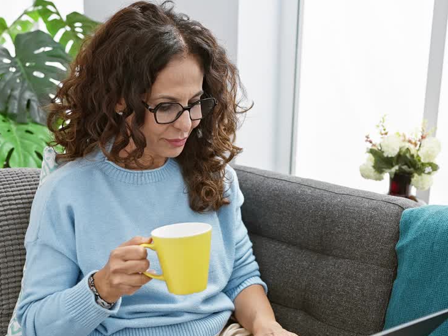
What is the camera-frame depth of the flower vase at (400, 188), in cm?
191.2
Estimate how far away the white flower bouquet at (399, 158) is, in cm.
190.0
